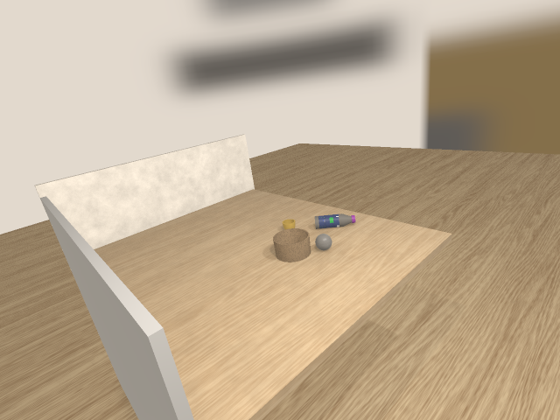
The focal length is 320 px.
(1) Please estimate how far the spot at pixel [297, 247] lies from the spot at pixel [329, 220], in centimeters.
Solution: approx. 25 cm
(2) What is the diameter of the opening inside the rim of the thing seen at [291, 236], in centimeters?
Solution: approx. 12 cm
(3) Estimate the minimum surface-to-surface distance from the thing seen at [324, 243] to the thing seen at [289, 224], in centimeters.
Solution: approx. 17 cm
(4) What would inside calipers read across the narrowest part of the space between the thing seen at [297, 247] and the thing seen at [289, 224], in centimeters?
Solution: approx. 10 cm
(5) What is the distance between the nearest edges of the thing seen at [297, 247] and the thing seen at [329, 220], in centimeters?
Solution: approx. 12 cm
